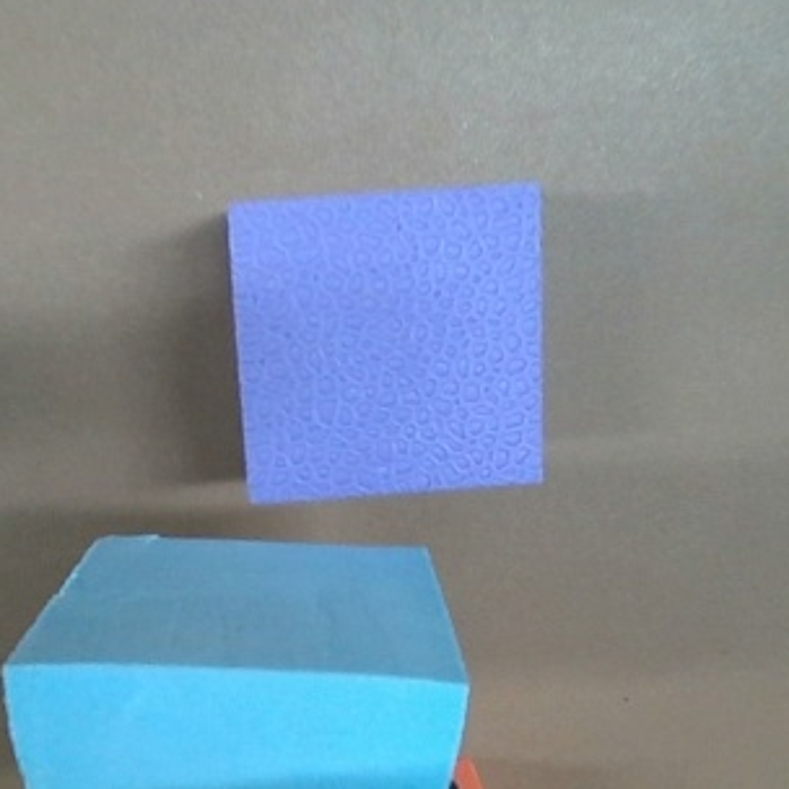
Input: Dragging a cursor across the photo from the right edge to the left edge, which would it pass first, the purple block @ (390, 307) or the blue block @ (234, 712)? Format: JSON
Output: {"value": "the purple block"}
Input: Dragging the blue block @ (234, 712) to the left in the image: away from the centre or toward the centre? Format: JSON
Output: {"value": "away from the centre"}
Input: Cutting away the image from the bottom up, is the blue block @ (234, 712) gone before the purple block @ (390, 307)? Format: JSON
Output: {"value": "yes"}
